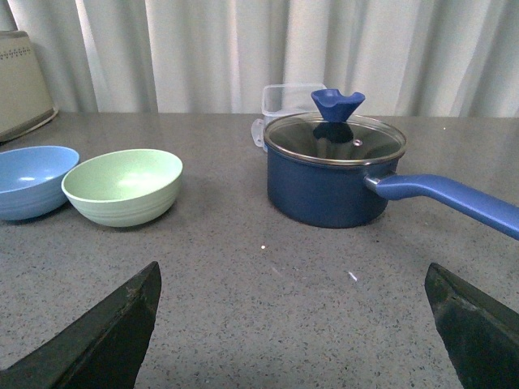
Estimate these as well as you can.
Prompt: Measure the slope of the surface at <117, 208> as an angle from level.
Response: 80°

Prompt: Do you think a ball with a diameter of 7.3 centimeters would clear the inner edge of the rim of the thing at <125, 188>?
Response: yes

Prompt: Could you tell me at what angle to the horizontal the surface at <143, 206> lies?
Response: 78°

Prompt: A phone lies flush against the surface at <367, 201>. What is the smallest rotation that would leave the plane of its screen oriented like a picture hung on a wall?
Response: 8°

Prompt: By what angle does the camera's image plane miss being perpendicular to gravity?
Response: 60°

